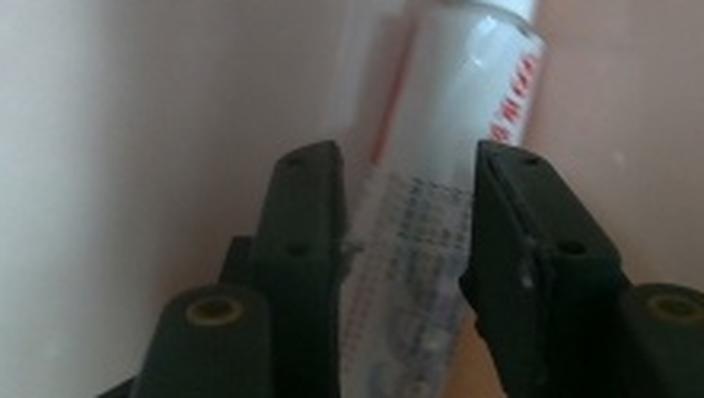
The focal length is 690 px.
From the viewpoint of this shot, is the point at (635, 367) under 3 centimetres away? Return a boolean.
False
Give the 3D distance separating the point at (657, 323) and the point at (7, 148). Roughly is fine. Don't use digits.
Nine centimetres
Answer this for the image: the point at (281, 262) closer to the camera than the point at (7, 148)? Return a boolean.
True
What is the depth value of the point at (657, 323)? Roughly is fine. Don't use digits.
Seven centimetres
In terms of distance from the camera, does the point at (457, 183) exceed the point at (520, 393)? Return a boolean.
True
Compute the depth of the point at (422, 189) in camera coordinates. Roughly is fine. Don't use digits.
Eleven centimetres
